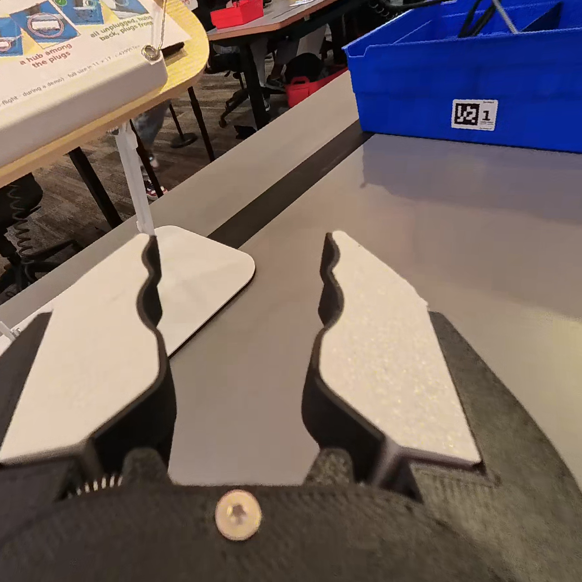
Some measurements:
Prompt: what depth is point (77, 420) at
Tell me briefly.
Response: Its depth is about 62 millimeters.

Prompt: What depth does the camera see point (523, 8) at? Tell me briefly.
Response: Its depth is about 452 millimeters.

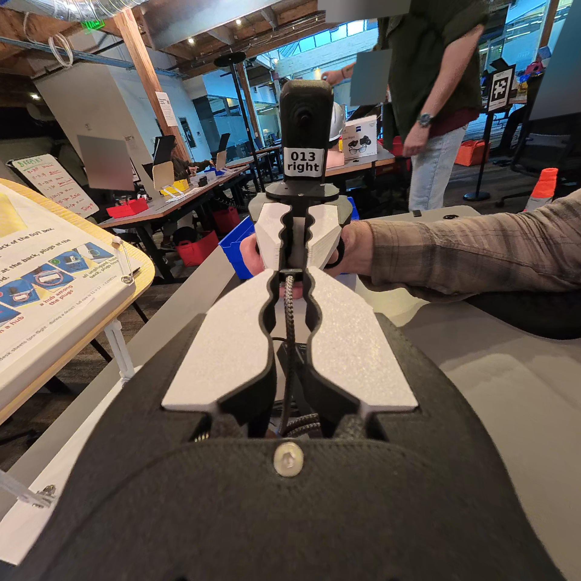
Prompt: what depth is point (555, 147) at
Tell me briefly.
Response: Its depth is about 1782 millimeters.

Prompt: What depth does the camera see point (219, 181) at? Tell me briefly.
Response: Its depth is about 2977 millimeters.

